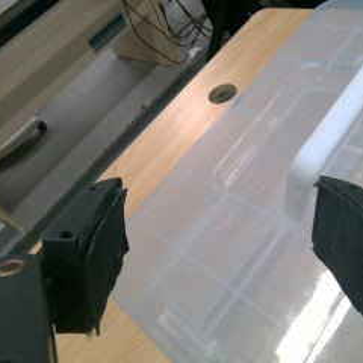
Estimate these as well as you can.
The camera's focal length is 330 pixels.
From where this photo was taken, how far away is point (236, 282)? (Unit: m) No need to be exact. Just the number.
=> 0.32
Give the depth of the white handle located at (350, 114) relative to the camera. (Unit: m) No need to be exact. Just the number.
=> 0.14
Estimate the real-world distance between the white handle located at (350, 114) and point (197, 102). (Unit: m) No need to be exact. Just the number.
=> 0.43
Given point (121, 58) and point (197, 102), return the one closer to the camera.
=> point (197, 102)
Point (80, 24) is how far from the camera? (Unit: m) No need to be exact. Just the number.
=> 1.38
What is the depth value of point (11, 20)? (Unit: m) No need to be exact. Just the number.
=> 0.90
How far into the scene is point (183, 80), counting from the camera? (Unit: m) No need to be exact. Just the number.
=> 1.68
